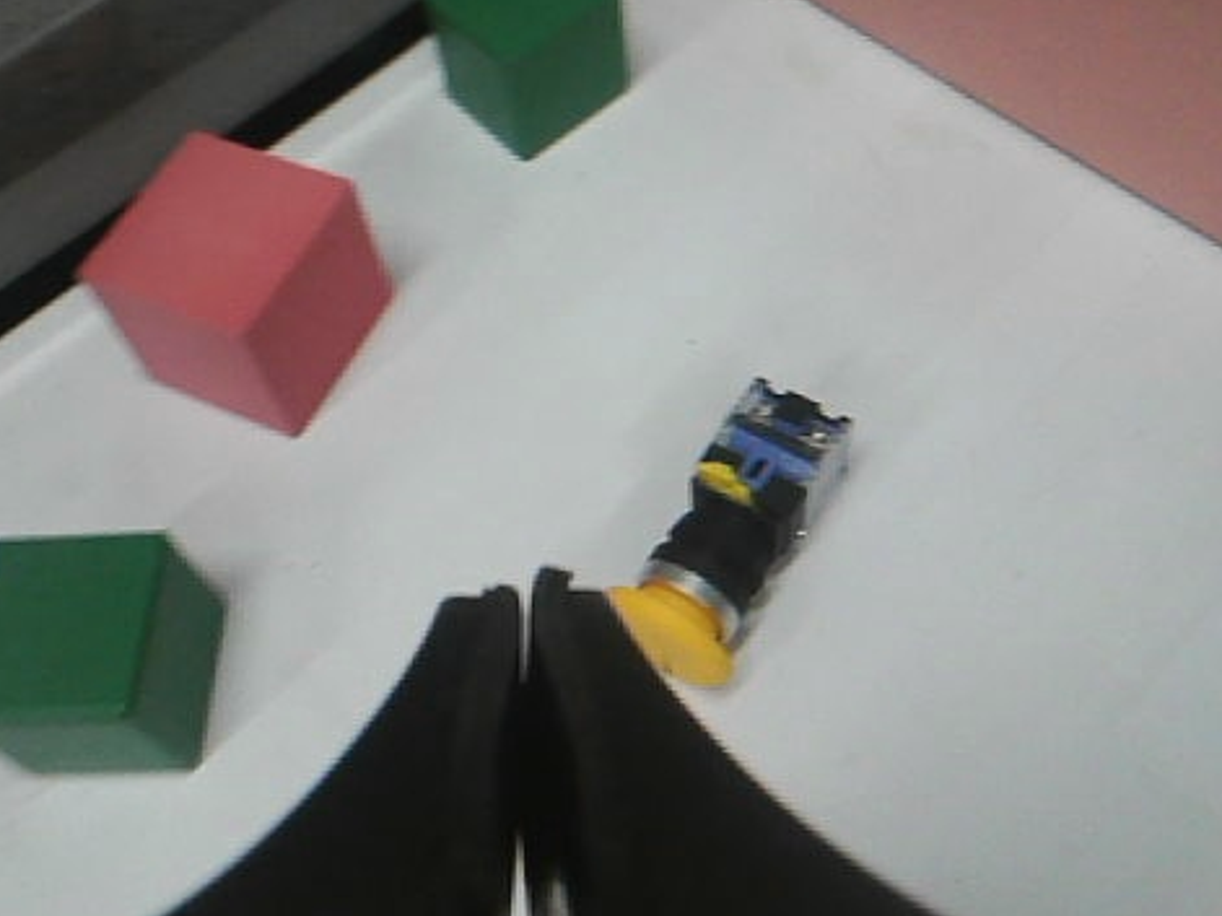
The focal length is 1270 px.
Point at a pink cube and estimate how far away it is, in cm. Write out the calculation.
Position in the image: (239, 273)
Endpoints: (135, 200), (357, 349)
Size in the image = sqrt((357 - 135)^2 + (349 - 200)^2) = 267 px
Physical size: about 8.1 cm
Depth = focal length * physical size / size in the image = 1270 * 8.1 / 267 = 38.5 cm
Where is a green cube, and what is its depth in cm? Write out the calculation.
Position in the image: (89, 655)
Endpoints: (67, 768), (106, 535)
Size in the image = sqrt((106 - 67)^2 + (768 - 535)^2) = 236 px
Physical size: about 6.4 cm
Depth = focal length * physical size / size in the image = 1270 * 6.4 / 236 = 34.4 cm
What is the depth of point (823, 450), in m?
0.334
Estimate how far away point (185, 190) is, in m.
0.385
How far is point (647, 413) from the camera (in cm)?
38.8
